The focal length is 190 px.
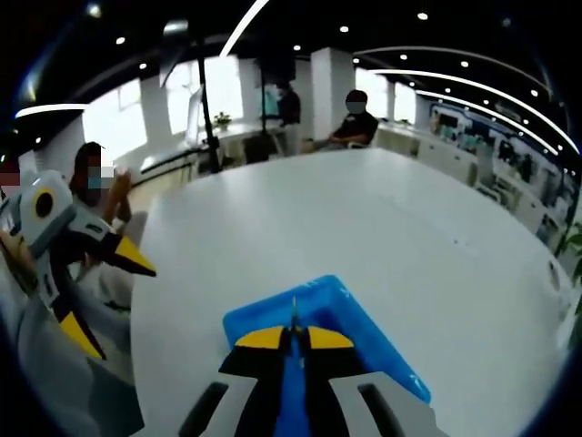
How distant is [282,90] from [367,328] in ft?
7.17

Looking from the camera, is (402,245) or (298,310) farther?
(402,245)

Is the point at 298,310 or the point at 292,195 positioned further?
the point at 292,195

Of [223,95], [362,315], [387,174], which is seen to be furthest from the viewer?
[223,95]

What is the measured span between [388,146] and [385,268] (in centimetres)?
321.0

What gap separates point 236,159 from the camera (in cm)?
251.1

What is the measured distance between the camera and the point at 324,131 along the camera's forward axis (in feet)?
11.11

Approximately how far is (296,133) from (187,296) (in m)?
2.16

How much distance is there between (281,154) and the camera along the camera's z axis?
2.13 metres

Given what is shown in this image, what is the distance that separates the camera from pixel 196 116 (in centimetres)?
55.1

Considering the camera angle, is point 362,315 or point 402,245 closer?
point 362,315

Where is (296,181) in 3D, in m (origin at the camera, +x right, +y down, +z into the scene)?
(0.008, -0.149, 0.549)

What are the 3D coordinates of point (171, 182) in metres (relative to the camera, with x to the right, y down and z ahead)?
(-2.173, -0.893, 2.859)

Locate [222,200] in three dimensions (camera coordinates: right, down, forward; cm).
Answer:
(-18.5, -8.3, 47.4)

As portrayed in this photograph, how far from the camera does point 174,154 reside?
614 millimetres

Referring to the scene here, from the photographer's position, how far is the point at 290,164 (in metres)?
0.69

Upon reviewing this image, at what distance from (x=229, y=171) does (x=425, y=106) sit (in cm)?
675.0

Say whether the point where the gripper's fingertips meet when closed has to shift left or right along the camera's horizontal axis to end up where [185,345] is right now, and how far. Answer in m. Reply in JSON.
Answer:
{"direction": "left", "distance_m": 0.135}

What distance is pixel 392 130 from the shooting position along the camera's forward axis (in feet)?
8.19

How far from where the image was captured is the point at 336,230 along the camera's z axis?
13.87 inches

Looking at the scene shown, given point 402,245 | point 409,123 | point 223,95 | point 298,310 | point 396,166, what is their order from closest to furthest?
point 298,310 → point 402,245 → point 396,166 → point 223,95 → point 409,123

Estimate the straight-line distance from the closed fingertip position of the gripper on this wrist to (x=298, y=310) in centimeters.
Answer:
8.1

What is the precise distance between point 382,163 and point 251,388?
85.3 centimetres

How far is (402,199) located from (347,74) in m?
3.71

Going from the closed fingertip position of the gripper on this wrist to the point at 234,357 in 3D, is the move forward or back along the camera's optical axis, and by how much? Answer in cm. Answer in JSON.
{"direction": "back", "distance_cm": 6.0}

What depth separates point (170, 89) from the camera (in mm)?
2366

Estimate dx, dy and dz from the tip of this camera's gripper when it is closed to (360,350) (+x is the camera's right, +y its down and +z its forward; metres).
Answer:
(0.066, 0.061, 0.039)
